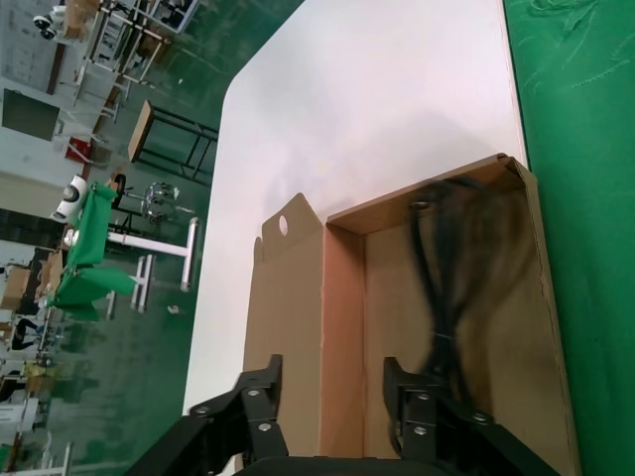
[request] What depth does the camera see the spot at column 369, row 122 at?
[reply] 44.3 cm from the camera.
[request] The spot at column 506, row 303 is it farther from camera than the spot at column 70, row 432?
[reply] No
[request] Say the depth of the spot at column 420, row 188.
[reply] Maybe 30.4 cm.
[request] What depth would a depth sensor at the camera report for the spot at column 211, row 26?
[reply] Estimated at 329.4 cm.
